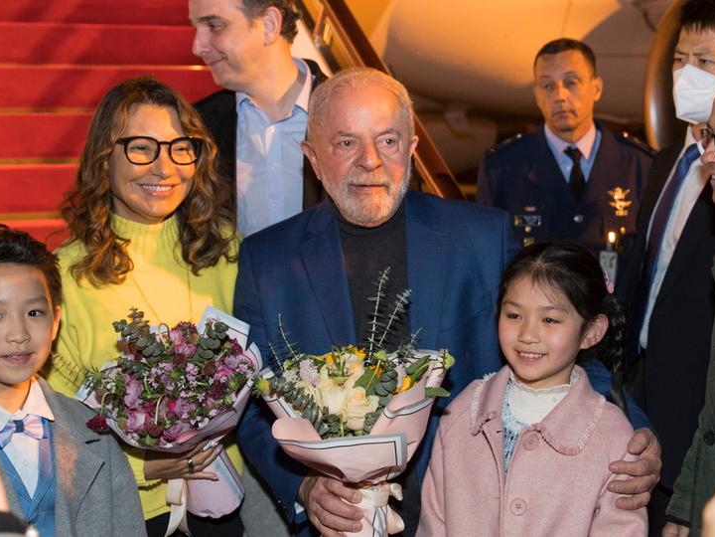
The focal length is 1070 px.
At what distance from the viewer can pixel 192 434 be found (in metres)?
2.62

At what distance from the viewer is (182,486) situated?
2926 mm

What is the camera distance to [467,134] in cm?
1035

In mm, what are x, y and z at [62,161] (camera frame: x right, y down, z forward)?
(-1545, -558, 5638)

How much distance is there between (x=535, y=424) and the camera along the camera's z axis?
8.65 ft

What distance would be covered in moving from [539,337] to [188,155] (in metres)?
1.17

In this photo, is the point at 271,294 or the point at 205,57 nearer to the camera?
the point at 271,294

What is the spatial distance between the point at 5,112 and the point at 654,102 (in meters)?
3.73

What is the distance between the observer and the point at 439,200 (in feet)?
9.99

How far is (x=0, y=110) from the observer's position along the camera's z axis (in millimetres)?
5838

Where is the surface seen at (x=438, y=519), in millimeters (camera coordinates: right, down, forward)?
(200, 620, 2652)

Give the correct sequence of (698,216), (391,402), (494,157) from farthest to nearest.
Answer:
(494,157)
(698,216)
(391,402)

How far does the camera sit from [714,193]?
2.79m

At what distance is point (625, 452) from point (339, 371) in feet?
2.44

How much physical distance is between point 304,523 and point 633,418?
0.91 metres

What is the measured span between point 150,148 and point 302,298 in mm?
639

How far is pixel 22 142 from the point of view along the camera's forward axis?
18.5 feet

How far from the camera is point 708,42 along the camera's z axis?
391 centimetres

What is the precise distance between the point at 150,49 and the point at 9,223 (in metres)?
1.76

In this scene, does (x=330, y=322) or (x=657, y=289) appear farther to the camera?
(x=657, y=289)

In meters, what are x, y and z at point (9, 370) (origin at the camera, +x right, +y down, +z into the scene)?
(-0.84, 0.24, 2.59)

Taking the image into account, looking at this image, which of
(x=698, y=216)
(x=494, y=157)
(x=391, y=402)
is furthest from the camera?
(x=494, y=157)

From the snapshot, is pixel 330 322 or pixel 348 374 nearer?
pixel 348 374
